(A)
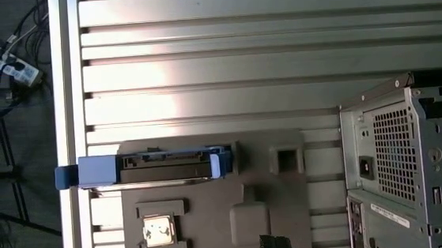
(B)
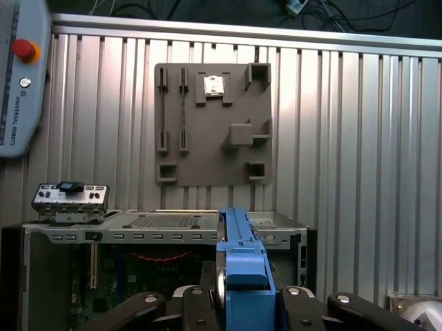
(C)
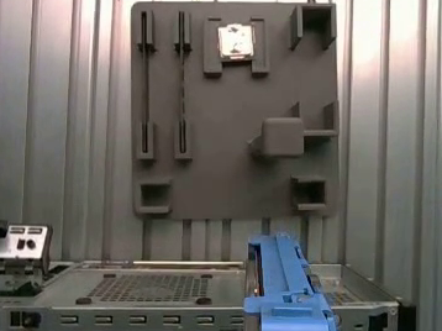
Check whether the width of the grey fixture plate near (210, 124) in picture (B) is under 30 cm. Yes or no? Yes.
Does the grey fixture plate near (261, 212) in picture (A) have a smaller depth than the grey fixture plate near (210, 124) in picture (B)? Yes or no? Yes.
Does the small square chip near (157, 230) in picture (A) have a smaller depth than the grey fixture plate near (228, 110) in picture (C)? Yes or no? Yes.
